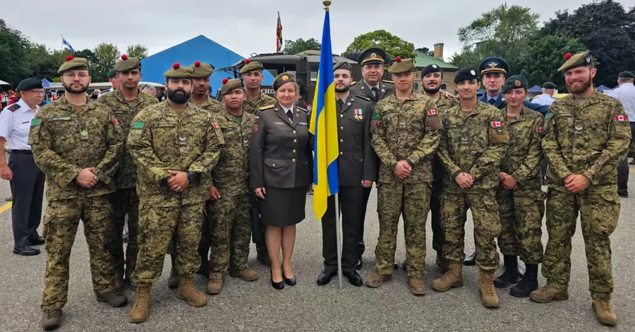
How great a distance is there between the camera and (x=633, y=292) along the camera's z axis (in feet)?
11.5

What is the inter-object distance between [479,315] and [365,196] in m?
1.45

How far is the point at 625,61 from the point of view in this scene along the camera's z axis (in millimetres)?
36844

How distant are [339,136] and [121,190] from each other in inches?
80.3

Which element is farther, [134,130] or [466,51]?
[466,51]

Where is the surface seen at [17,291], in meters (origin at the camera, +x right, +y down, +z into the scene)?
(-2.68, 1.12, 3.54)

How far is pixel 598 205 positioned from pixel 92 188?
3976 millimetres

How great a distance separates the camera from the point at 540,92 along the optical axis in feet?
73.9

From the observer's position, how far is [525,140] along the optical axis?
3512mm

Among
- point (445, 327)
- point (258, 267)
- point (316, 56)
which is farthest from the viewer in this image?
point (316, 56)

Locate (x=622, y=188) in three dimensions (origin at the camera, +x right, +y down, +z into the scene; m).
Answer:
(5.37, 0.39, 6.95)

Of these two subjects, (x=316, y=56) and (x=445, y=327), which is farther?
(x=316, y=56)

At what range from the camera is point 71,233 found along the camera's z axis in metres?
3.09

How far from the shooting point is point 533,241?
349 cm

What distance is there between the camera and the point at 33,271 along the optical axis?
3.99 m

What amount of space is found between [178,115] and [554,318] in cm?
339

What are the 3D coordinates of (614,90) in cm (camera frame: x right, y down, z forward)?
(627, -160, 835)

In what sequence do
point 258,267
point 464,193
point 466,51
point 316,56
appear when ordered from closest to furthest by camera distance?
point 464,193
point 258,267
point 316,56
point 466,51

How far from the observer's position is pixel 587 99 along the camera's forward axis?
320cm

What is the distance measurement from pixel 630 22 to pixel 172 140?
49.9 metres

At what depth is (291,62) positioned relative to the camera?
423 inches

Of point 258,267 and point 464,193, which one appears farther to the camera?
point 258,267

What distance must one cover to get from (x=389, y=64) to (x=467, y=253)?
2.95 metres
